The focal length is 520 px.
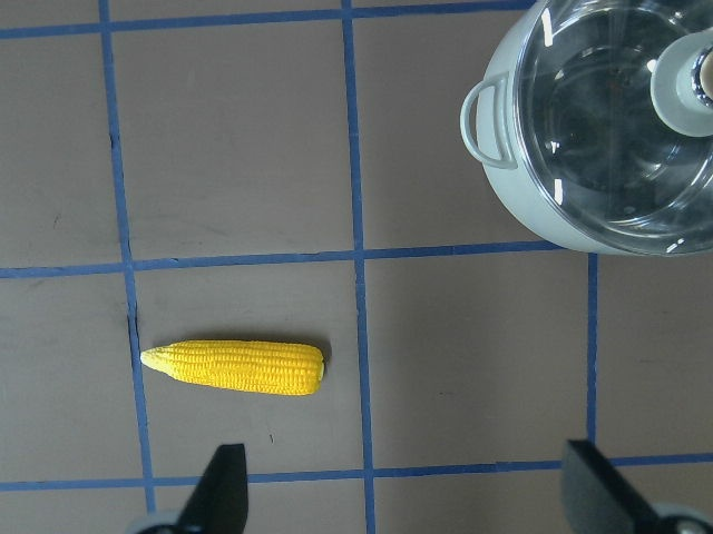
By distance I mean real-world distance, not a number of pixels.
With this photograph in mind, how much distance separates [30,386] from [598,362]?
603 mm

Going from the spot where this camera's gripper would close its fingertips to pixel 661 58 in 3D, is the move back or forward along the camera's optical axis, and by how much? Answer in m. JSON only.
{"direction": "forward", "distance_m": 0.186}

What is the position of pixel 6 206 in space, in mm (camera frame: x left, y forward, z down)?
(366, 528, -62)

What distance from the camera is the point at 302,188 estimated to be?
20.59 inches

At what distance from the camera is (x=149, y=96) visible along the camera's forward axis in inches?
20.26

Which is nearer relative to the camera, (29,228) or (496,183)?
(496,183)

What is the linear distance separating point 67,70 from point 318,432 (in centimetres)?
45.0

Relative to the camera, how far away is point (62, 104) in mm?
516

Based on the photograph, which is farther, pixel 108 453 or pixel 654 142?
pixel 108 453

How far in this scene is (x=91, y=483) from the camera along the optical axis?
1.839 ft

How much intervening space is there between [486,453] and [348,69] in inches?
16.68

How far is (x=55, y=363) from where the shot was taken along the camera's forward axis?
1.792 feet

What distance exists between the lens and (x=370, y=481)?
0.556 metres

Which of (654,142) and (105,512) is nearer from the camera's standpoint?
(654,142)

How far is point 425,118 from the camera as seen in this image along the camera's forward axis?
514 millimetres

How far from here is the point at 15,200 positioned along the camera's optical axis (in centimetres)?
52.7

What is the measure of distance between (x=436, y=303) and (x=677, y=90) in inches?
11.04

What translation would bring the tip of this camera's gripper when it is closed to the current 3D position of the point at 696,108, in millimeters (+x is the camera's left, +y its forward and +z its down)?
(-211, 180, -163)

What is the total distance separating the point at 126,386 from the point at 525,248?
443mm

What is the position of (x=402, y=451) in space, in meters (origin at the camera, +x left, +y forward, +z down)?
(-0.044, 0.552, 0.198)

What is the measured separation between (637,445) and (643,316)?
14.0 centimetres

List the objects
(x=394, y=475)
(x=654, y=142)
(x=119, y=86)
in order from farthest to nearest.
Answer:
(x=394, y=475), (x=119, y=86), (x=654, y=142)

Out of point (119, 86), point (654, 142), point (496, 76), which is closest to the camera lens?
point (496, 76)

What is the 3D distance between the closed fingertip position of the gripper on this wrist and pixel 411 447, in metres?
0.416

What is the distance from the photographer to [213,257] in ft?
1.746

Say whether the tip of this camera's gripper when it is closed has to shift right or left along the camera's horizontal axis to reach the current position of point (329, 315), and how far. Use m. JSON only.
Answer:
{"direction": "left", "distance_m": 0.045}

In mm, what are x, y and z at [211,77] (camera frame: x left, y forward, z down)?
(149, 512, -188)
